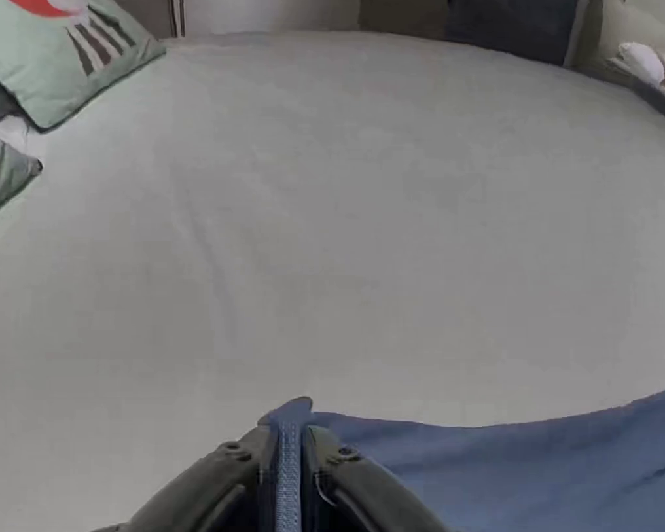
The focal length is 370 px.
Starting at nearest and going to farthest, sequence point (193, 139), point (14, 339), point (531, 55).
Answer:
point (14, 339) → point (193, 139) → point (531, 55)

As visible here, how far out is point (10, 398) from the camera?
0.161 metres

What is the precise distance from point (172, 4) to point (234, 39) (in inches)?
65.19

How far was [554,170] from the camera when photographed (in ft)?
1.305

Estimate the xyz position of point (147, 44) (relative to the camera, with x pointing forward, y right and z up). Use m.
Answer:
(0.643, -0.386, 0.484)

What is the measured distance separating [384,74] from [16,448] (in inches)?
27.29

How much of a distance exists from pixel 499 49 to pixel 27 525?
3.075 m

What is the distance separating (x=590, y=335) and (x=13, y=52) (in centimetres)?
79.6

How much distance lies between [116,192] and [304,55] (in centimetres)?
52.4

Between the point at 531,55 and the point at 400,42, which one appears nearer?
the point at 400,42

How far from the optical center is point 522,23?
82.62 inches

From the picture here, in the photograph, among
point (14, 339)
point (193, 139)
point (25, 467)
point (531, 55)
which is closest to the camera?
point (25, 467)

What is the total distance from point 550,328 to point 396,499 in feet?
0.698

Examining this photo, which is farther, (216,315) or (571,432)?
(216,315)

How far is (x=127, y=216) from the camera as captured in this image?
28.7 cm

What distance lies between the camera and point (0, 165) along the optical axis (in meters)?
0.288

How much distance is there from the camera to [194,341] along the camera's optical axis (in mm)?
207

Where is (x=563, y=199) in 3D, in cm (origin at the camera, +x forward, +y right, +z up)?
(35.3, 25.0, 7.2)

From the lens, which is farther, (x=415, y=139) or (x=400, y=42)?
(x=400, y=42)

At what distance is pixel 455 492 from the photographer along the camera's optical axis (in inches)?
5.75

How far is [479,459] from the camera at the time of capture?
6.24 inches

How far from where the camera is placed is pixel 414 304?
0.239 m

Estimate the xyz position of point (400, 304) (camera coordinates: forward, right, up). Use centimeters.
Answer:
(23.9, 4.4, -2.5)
